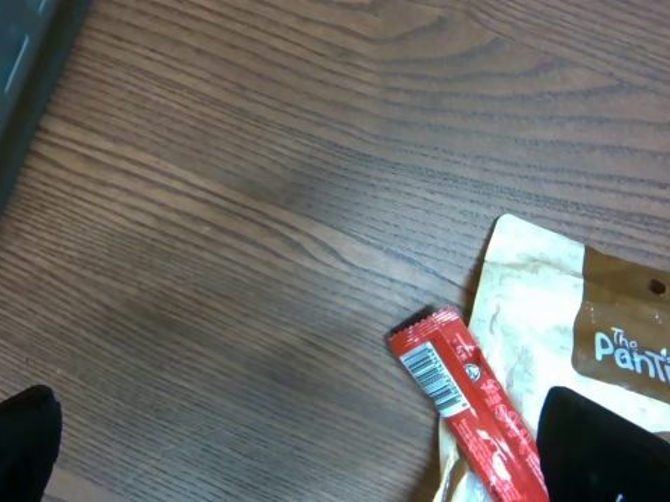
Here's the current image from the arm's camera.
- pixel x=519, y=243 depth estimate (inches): 8.9
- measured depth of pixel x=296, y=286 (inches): 8.7
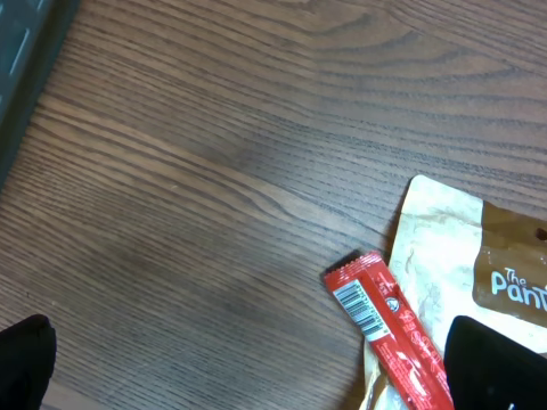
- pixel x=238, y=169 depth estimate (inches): 8.8
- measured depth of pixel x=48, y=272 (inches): 8.5
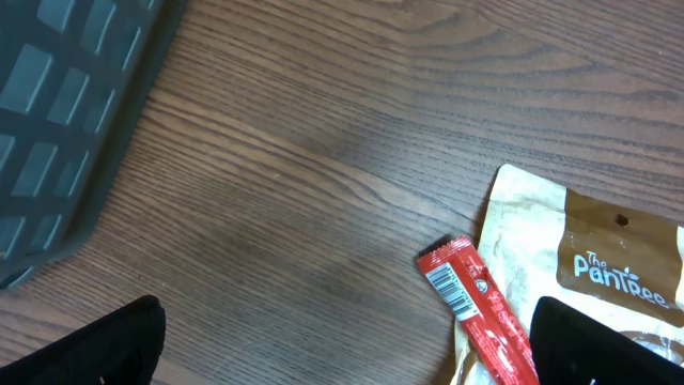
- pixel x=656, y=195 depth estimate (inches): 8.6
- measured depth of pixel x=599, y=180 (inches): 8.7
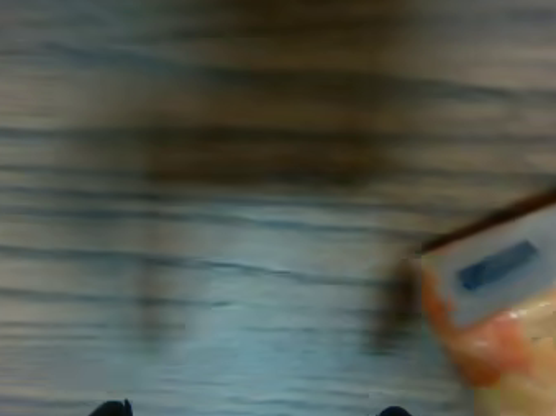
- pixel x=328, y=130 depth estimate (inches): 3.4
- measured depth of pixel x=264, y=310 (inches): 4.0
